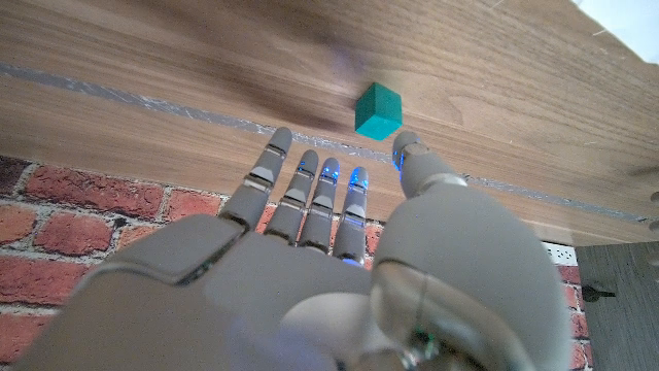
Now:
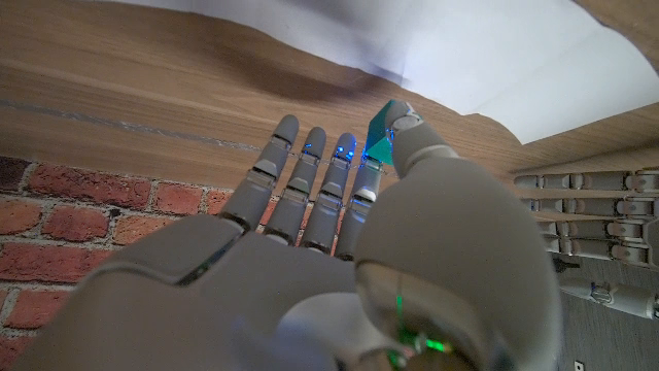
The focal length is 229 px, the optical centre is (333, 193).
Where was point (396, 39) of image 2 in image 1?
out of view
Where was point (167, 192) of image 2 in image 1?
[181, 200]
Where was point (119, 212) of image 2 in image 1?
[125, 222]
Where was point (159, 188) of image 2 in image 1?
[172, 195]
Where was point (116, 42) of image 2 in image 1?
out of view
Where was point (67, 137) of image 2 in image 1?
[73, 126]
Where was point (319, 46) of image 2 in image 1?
out of view
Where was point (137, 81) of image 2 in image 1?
[173, 23]
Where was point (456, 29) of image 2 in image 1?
out of view
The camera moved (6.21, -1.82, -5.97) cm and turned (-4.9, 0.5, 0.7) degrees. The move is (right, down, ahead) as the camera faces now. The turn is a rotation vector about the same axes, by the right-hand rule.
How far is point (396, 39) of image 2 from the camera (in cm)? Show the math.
Match in image 1: out of view, so can't triangulate
Depth by eye ≈ 13.0 cm
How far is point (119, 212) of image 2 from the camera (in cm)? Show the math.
Match in image 1: (125, 222)
Lens distortion: small
With the camera's turn undone = (125, 222) rotated by (4.9, -0.5, -0.7) degrees = (123, 205)
Disparity in y = 205 − 212 = -7 px, too small to triangulate
Depth by eye ≈ 45.5 cm
